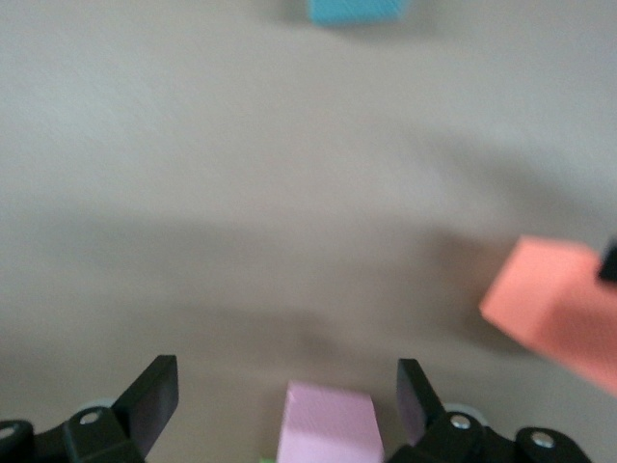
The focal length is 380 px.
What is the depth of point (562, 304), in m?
0.194
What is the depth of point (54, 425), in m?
0.275
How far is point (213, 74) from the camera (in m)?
0.250
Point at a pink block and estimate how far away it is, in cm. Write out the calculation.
Pixel: (325, 427)
Opposite edges: (281, 422), (377, 422)
Apparent size = 377 - 281 = 96 px
True size ≈ 6.1 cm
Distance from the camera = focal length * true size / apparent size = 380 * 6.1 / 96 = 24.1 cm
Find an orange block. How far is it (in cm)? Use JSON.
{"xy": [553, 314], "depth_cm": 19.5}
